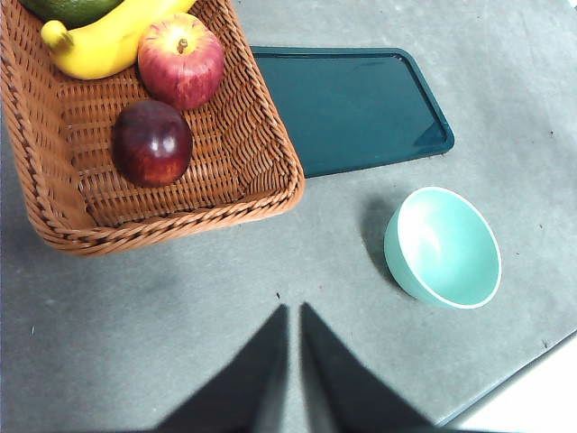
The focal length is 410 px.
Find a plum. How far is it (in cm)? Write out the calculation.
Position in the image: (152, 142)
Edges: (152, 99), (152, 187)
Size in pixels = 187 - 99 = 88 px
Actual size: about 6.5 cm
Depth = focal length * actual size / size in pixels = 410 * 6.5 / 88 = 30.3 cm
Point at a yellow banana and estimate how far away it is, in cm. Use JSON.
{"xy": [108, 41], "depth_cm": 32.7}
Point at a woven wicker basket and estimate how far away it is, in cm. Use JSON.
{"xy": [261, 153], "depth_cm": 35.9}
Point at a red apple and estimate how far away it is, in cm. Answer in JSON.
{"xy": [180, 59], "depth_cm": 32.5}
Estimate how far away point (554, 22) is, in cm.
83.2
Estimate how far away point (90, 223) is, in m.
0.303
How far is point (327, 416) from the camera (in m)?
0.077
